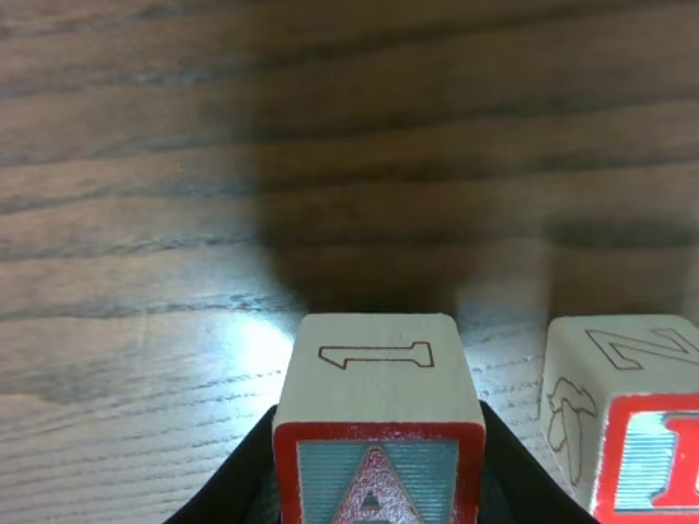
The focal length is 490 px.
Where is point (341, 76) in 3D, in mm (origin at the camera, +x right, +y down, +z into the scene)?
(-1, -36, 96)

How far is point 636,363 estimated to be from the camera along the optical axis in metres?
0.09

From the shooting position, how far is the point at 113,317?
11.5 centimetres

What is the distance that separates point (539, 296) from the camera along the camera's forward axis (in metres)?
0.11

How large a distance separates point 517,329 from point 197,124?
0.08 meters

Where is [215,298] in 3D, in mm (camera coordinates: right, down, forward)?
(-30, 8, 112)

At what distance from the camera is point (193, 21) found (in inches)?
3.71

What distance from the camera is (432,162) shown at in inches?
3.93

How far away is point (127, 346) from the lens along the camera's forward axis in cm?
11.7

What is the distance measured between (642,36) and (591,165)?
0.03m

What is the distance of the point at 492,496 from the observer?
62 mm

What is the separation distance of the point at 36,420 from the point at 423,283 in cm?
10.2

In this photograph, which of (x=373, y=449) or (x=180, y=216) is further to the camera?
(x=180, y=216)

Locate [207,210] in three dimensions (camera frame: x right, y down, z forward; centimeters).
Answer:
(-3.0, -1.1, 10.6)

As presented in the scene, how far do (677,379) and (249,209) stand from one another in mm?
87

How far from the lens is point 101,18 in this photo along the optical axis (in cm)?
9.5

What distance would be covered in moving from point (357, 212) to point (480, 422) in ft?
0.17

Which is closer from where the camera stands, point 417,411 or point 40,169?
point 417,411

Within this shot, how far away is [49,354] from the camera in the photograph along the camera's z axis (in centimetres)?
11.9

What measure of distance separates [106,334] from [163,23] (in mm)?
69
